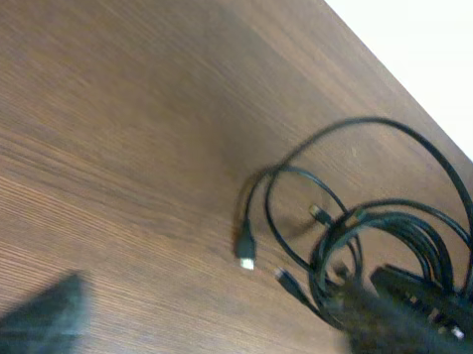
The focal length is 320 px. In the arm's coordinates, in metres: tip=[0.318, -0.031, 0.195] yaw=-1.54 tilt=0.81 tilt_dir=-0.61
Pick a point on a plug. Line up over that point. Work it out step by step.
Plug: at (244, 245)
Spot straight below the gripper: (82, 248)
Error right in the image ≈ 0.169 m
Error up in the image ≈ 0.001 m
Image right, in the arm's axes = (cos(yaw), sin(yaw)) = (cos(-1.54), sin(-1.54)) = (0.031, -1.000)
Image up, in the arm's axes = (-sin(yaw), cos(yaw)) = (1.000, 0.031)
Move = error right × image right + error up × image up = 0.169 × (0.031, -1.000) + 0.001 × (1.000, 0.031) = (0.006, -0.169) m
Target = tip + move = (0.318, -0.031) + (0.006, -0.169) = (0.324, -0.200) m
Length of the move = √(0.006² + (-0.169)²) = 0.169 m
Lined up to begin with (within 0.02 m)? 0.169 ≥ 0.02, so no
